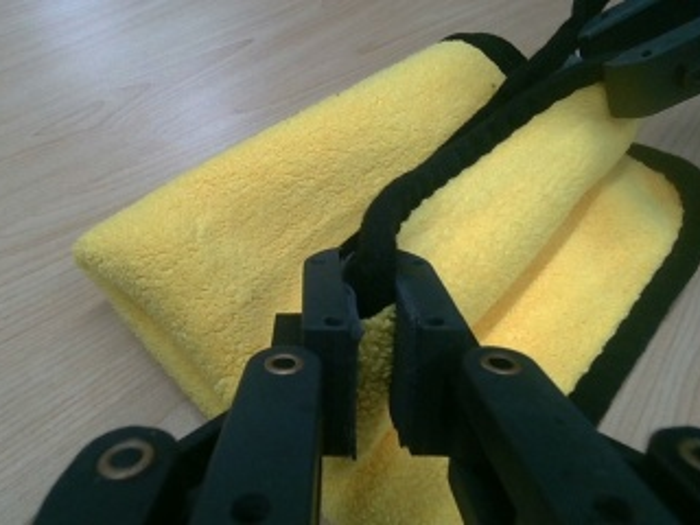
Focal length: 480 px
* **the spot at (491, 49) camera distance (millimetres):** 209
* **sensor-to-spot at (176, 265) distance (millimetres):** 128
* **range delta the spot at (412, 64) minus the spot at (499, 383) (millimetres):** 128
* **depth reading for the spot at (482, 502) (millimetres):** 66
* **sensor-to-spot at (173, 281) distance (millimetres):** 126
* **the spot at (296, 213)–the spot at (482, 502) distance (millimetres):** 98
